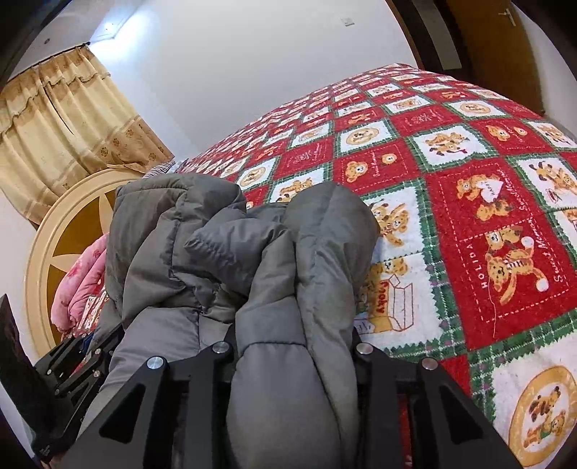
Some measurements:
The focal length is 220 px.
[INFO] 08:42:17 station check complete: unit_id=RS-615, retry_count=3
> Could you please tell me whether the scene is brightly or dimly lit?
Brightly lit.
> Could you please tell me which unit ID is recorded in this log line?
The unit ID recorded is RS-615.
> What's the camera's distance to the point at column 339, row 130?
Roughly 0.328 m.
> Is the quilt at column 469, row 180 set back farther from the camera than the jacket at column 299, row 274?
yes
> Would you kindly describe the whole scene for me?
This is a tilted view of a bedroom, with a puffy grey garment held up close to the camera by black gripper parts. Behind it is a bed with a red, white and green patchwork cover printed with cartoon bears, and a curved headboard to the left. Pale walls, a gold-toned curtain and a brown door are in the background.
